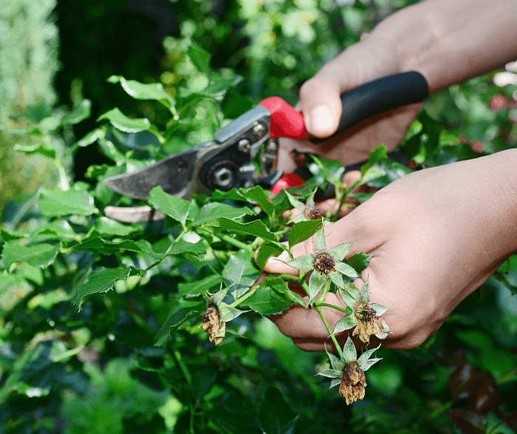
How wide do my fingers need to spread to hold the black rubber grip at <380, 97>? roughly 2 centimetres
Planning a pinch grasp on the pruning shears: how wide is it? Something like 5 centimetres.
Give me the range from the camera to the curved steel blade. Maybe 33 centimetres.
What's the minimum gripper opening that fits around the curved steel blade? Approximately 2 centimetres.
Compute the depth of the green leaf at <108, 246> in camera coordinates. The camera is 26 centimetres from the green leaf at <108, 246>.
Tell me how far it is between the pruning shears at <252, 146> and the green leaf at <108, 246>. Around 13 centimetres.
